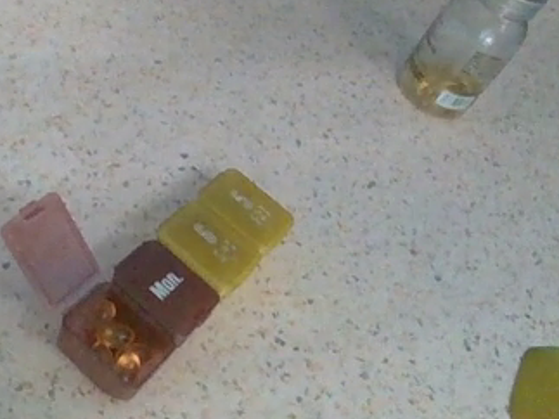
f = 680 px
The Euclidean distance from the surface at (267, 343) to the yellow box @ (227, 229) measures 0.052 m.
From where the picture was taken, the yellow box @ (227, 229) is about 0.298 m away.
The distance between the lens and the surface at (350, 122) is 0.414 m.
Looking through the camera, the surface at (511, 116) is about 0.483 m away.
